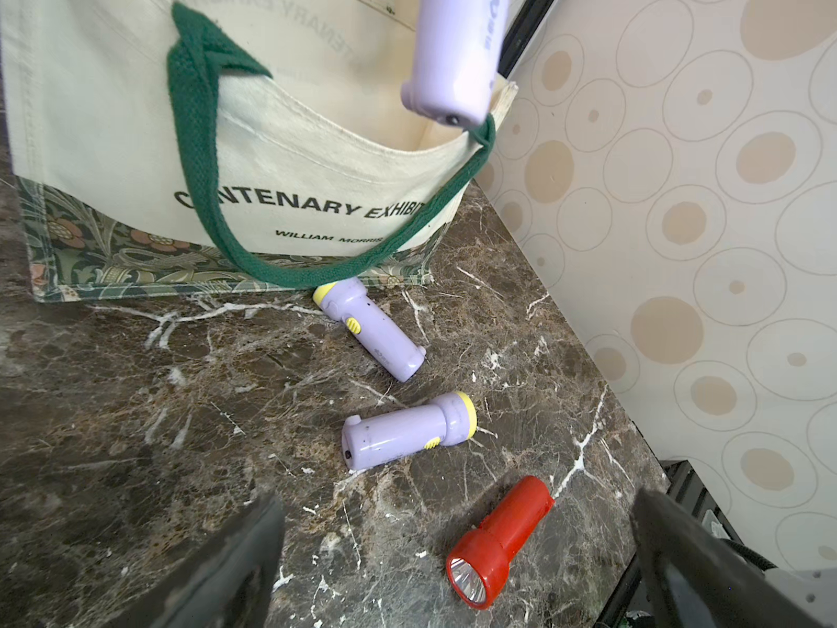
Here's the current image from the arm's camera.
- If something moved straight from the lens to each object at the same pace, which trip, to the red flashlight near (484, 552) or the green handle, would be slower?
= the red flashlight
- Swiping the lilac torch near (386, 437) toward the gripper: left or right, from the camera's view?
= right
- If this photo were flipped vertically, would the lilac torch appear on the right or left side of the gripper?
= left
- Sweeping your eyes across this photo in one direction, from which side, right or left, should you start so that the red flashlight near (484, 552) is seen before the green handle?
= right
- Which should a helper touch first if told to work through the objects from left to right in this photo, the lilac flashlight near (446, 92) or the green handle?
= the green handle
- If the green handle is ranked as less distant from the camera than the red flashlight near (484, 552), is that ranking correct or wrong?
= correct
